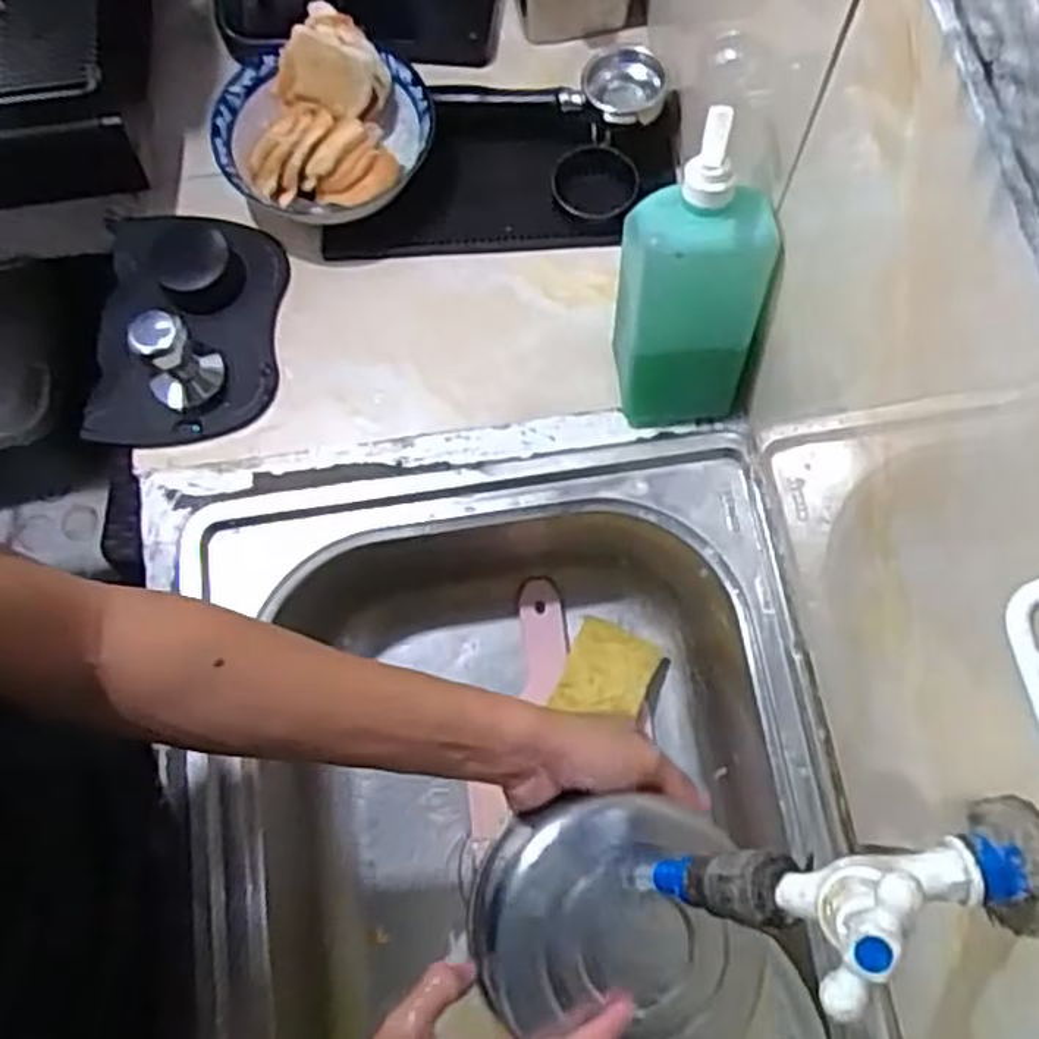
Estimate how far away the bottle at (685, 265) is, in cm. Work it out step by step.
Edges: (713, 105), (684, 424)
True span ~ 20.8 cm
Span in the image = sqrt((713 - 684)**2 + (424 - 105)**2) = 320 px
Focal length ~ 910 px
Distance from the camera = focal length * true span / span in the image = 910 * 20.8 / 320 = 59.1 cm
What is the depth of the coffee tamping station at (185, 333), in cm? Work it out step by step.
Edges: (185, 216), (185, 444)
True span ~ 17.4 cm
Span in the image = 444 - 216 = 228 px
Distance from the camera = focal length * true span / span in the image = 910 * 17.4 / 228 = 69.4 cm
